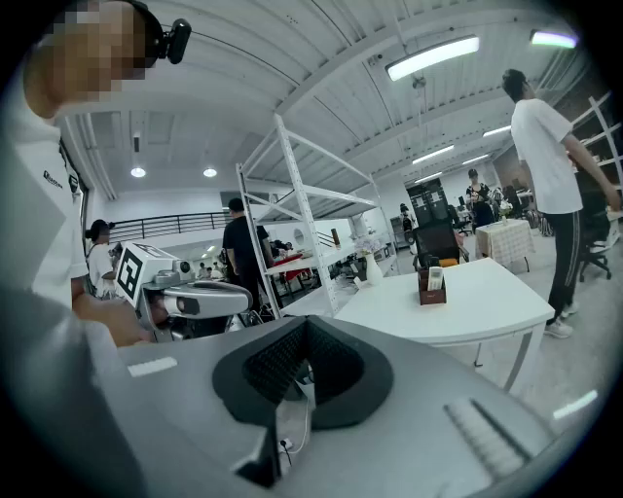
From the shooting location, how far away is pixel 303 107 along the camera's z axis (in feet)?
5.062

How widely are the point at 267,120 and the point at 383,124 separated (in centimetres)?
208.8

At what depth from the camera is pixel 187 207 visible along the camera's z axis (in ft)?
14.767

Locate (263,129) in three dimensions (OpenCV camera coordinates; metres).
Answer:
(-0.656, -1.651, 1.754)

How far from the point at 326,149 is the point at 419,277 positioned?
2970mm

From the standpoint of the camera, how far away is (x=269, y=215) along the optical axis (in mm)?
1105

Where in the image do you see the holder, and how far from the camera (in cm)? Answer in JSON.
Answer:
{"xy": [427, 295], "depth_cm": 46.0}

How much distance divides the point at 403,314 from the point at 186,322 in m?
0.642

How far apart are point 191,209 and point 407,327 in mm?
6541

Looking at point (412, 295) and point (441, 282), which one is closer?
point (441, 282)

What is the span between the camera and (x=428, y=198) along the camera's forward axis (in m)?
4.845

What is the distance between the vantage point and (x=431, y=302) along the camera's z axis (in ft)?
1.481

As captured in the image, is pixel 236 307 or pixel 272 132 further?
pixel 272 132

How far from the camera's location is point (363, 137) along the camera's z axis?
2.485 meters

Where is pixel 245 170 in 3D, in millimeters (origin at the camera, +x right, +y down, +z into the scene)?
(-538, -631, 1123)

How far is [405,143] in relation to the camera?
9.296 feet

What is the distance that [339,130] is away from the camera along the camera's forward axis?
2173 millimetres

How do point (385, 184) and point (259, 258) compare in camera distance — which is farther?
point (385, 184)
